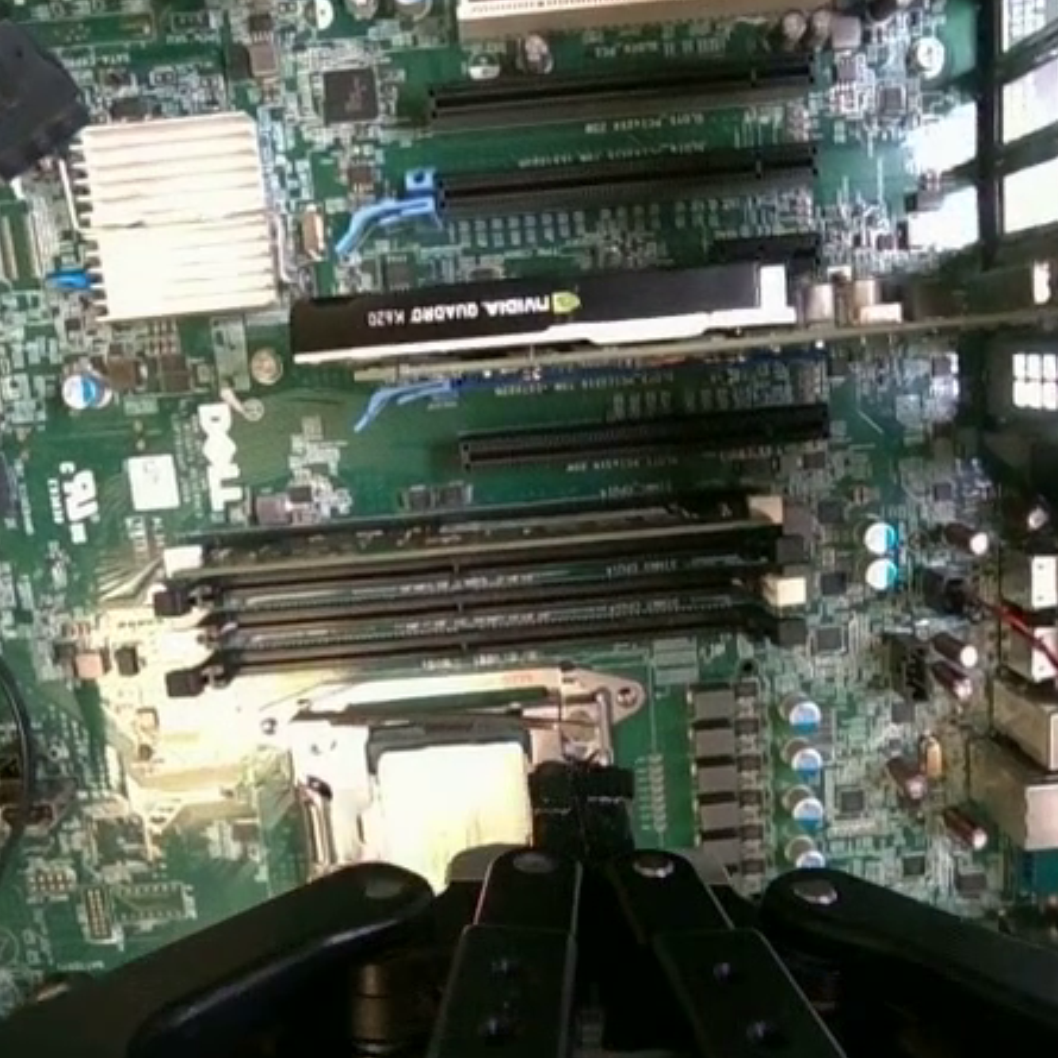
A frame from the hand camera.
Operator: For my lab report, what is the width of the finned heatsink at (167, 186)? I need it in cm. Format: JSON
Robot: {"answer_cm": 4}
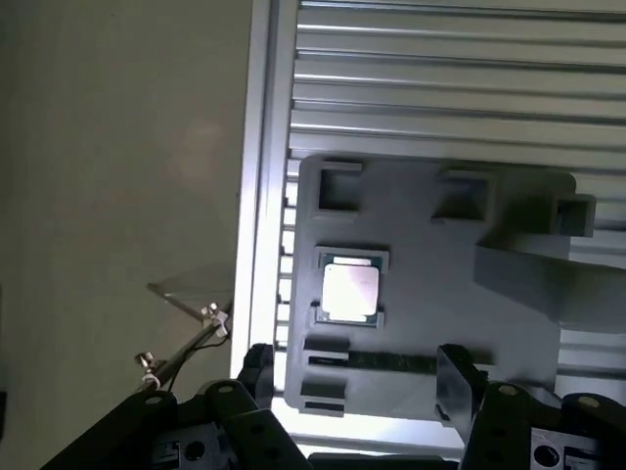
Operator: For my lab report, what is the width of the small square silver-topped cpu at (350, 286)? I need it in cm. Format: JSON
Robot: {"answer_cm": 4}
